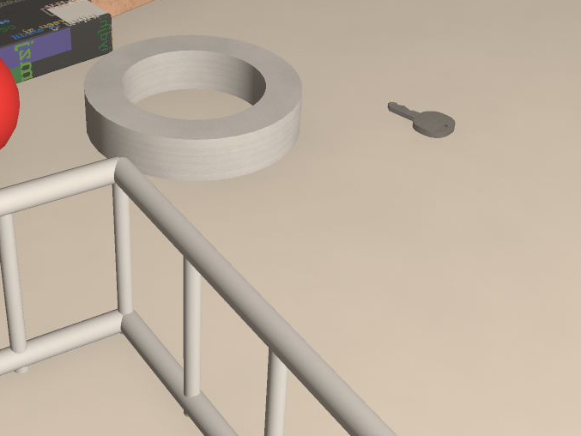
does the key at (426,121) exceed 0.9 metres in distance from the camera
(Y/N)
N
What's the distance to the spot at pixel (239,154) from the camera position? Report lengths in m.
0.576 metres
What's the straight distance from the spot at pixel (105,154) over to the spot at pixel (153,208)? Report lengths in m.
0.188 metres
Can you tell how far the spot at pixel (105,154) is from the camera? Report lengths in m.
0.591 metres
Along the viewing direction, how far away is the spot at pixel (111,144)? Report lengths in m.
0.582 metres
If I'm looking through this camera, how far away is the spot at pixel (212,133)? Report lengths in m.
0.569 metres
